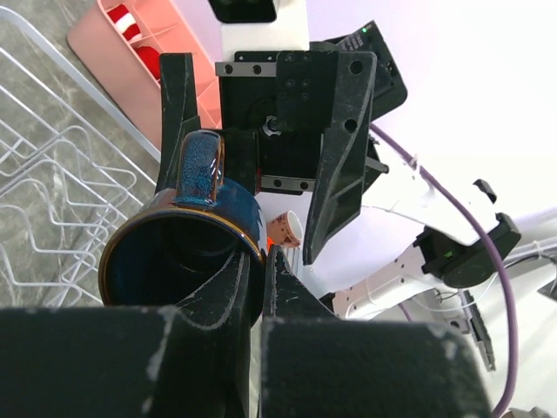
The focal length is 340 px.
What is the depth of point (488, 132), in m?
0.708
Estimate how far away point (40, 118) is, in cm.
38.5
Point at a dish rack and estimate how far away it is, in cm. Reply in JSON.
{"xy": [64, 200], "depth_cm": 37.9}
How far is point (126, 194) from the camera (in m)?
0.463
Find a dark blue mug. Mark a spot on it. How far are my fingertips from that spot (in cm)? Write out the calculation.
Where the fingertips would meet: at (263, 251), depth ≈ 14.9 cm
Dark blue mug: at (183, 237), depth ≈ 16.6 cm
Forward = object depth - fingertip depth = 16.6 - 14.9 = 1.7 cm
Right of the fingertips ≈ -4.0 cm
Down from the fingertips ≈ -0.5 cm
Straight-line distance = sqrt(forward^2 + right^2 + down^2) = sqrt(1.7^2 + (-4.0)^2 + (-0.5)^2) = 4.4 cm
